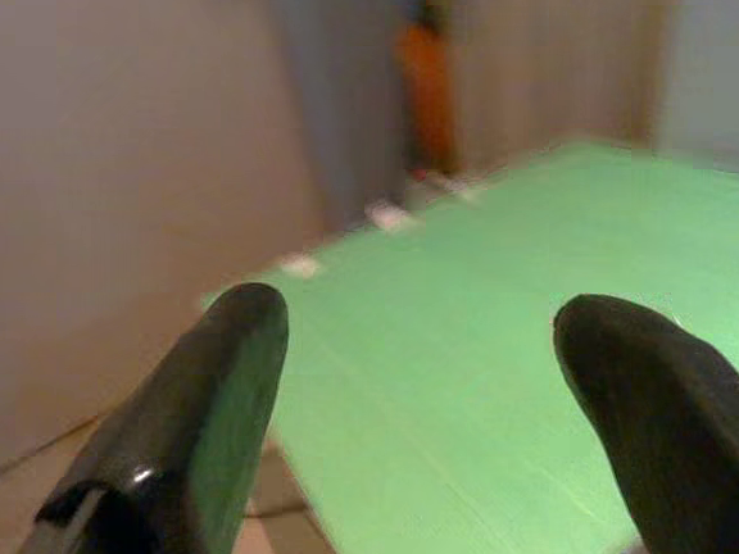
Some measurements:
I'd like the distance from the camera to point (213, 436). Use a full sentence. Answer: From the viewpoint of this photo, point (213, 436) is 6.6 cm away.
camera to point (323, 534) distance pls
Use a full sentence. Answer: The image puts point (323, 534) at a depth of 32.5 cm.
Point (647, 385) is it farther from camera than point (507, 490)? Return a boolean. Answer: False
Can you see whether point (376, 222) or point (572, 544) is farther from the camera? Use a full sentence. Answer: Of point (376, 222) and point (572, 544), the one farther from the camera is point (376, 222).
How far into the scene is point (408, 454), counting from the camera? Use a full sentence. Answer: Seen from the camera, point (408, 454) lies at a depth of 35.1 cm.
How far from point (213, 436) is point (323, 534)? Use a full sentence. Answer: Point (213, 436) lies at a distance from point (323, 534) of about 29.5 cm.
